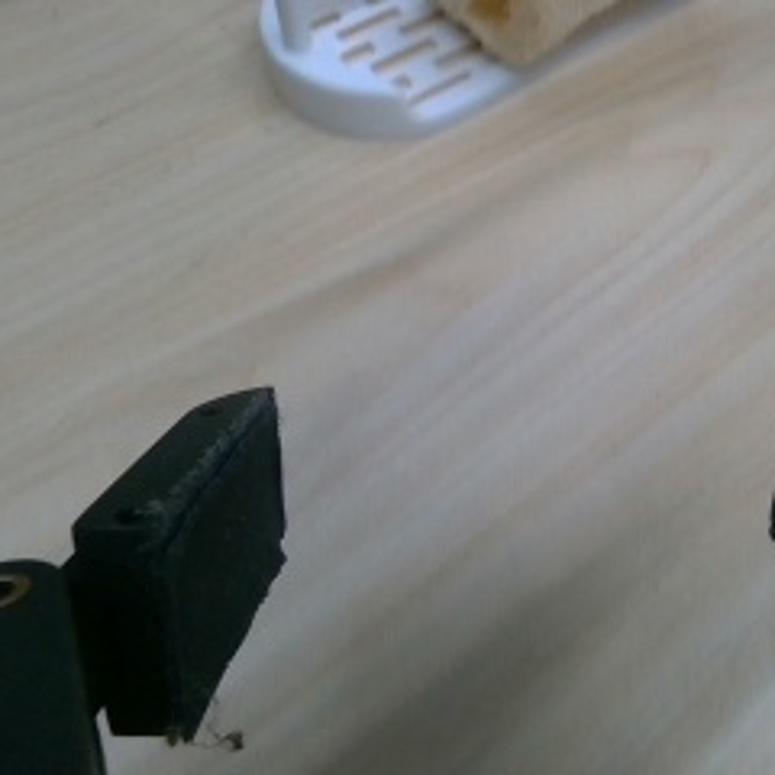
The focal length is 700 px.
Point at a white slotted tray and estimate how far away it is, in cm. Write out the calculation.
Location: (405, 85)
Endpoints: (272, 69), (508, 69)
Size in the image = 508 - 272 = 236 px
Real size ~ 6.6 cm
Depth = focal length * real size / size in the image = 700 * 6.6 / 236 = 19.6 cm
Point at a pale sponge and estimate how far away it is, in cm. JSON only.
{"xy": [531, 37], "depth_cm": 19.2}
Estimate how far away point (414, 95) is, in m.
0.195
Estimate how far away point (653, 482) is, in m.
0.147
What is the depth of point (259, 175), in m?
0.183
